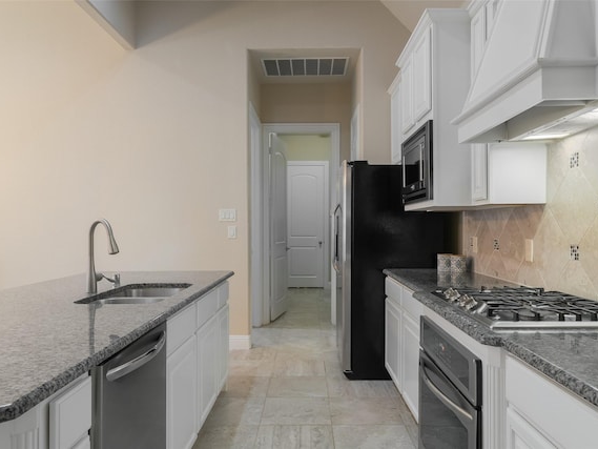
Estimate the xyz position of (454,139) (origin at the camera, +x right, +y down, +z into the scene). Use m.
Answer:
(0.89, -0.49, 2.50)

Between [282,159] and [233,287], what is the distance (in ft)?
6.92

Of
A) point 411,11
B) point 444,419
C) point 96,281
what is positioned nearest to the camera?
point 444,419

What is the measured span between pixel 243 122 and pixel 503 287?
8.97ft

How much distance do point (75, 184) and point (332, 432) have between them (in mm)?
3193

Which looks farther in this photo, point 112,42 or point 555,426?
point 112,42

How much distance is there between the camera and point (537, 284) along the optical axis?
212 cm

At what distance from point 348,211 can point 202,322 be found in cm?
145

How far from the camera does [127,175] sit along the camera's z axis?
4.09 m

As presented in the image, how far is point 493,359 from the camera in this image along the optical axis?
1.31 metres

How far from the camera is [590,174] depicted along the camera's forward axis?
173 cm

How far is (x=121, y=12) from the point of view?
12.3 ft

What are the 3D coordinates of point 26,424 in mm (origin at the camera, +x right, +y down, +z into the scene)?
(-528, 387, 867)

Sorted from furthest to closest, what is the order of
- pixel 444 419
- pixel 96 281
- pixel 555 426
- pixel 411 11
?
pixel 411 11, pixel 96 281, pixel 444 419, pixel 555 426

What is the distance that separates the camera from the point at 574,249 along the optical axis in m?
1.83

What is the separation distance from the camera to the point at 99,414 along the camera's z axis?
46.3 inches

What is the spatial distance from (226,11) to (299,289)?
15.8 feet

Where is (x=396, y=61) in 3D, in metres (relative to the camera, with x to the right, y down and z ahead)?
(0.82, -1.36, 3.68)

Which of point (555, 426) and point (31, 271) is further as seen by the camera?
point (31, 271)

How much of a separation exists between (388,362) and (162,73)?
3.17 meters

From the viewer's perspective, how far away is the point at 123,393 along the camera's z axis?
131 cm

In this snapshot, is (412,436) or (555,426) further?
(412,436)

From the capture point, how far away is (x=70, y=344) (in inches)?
47.0
